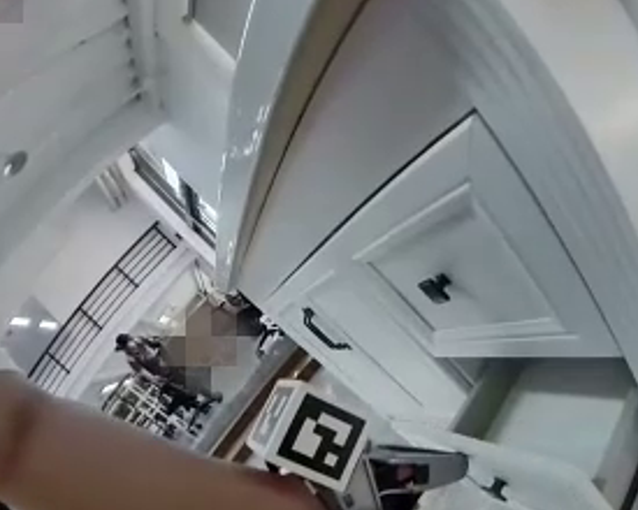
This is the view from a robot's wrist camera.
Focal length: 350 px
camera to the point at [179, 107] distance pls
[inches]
133.2in

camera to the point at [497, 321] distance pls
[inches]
12.6in

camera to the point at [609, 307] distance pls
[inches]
7.7in

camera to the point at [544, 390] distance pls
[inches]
16.0in

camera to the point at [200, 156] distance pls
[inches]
148.4in

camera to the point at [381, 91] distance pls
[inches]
9.9in

